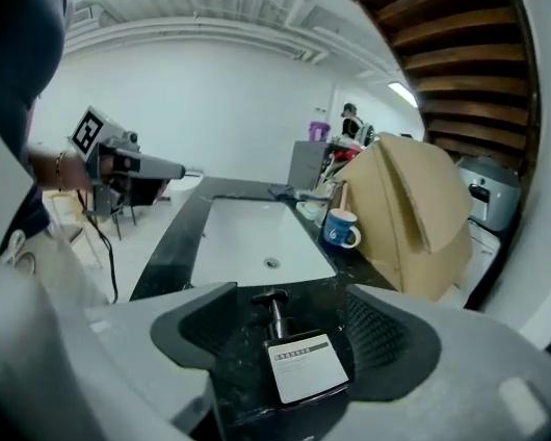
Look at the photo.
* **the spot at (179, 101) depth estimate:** 69in
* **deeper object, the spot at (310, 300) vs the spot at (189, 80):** the spot at (189, 80)
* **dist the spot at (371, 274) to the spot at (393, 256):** 3in
